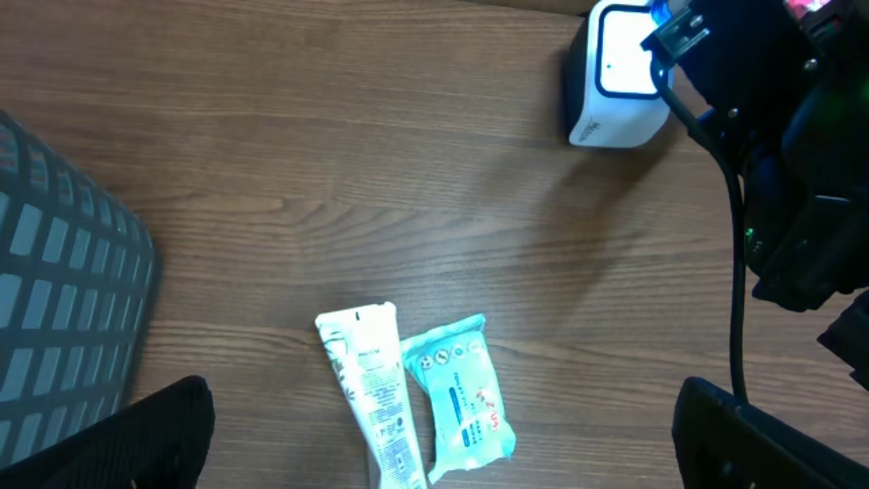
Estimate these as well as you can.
How far forward must the end effector still travel before its fingertips draw even with the teal packet located at 448,361, in mm? Leave out the unit.
Answer:
233
fingertips to the grey plastic basket located at 79,265, forward component along the gripper's pointing direction only, in mm? Leave out the unit.
Answer:
162
Exercise: find the lateral displacement from the fingertips to the teal packet located at 448,361. Use mm. Leave out the unit. Count right as positive.
Answer:
10
The gripper needs to line up with the grey plastic basket located at 79,265; what side-to-side move does that take, in mm? Leave out the unit. Count right as positive.
Answer:
-218
